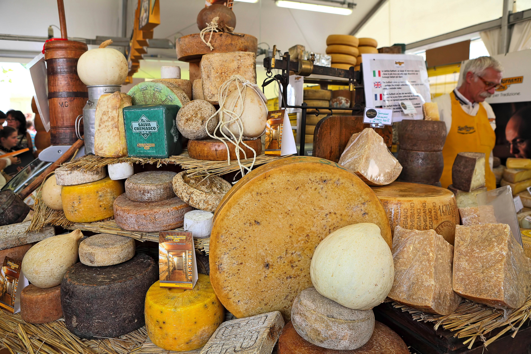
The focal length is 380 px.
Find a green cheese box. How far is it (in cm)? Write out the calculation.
Location: (152, 130)
Edges: (123, 109), (181, 152)
Size in pixels = √((181 − 123)² + (152 − 109)²) = 72 px
True size ≈ 26.4 cm
Depth = focal length × true size / size in pixels = 380 × 26.4 / 72 = 139.3 cm
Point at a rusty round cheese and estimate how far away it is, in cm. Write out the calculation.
Location: (282, 230)
Edges: (215, 292), (348, 171)
Size in pixels = √((348 − 215)² + (292 − 171)²) = 180 px
True size ≈ 50.9 cm
Depth = focal length × true size / size in pixels = 380 × 50.9 / 180 = 107.5 cm
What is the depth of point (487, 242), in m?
1.028
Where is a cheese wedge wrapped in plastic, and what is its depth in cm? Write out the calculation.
Location: (370, 158)
Edges: (349, 139), (394, 180)
Size in pixels = √((394 − 349)² + (180 − 139)²) = 61 px
True size ≈ 21.4 cm
Depth = focal length × true size / size in pixels = 380 × 21.4 / 61 = 133.3 cm
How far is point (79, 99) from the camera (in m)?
1.774
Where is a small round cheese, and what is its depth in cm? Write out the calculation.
Location: (353, 267)
Edges: (353, 224), (353, 308)
Size in pixels = 308 − 224 = 84 px
True size ≈ 20.9 cm
Depth = focal length × true size / size in pixels = 380 × 20.9 / 84 = 94.5 cm
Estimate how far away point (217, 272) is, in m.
1.058
